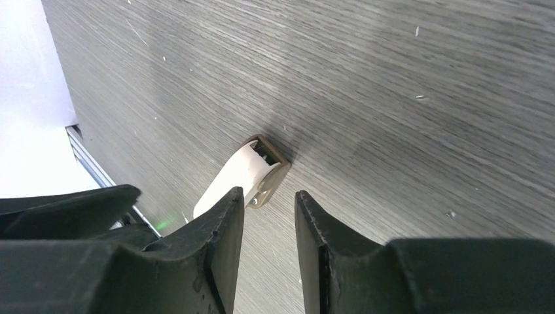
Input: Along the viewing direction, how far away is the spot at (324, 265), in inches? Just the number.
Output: 2.4
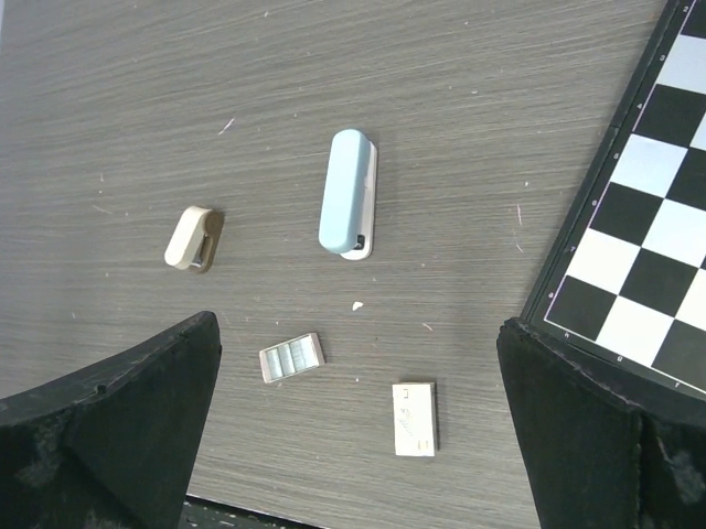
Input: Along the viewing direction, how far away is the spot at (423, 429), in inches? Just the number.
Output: 14.2
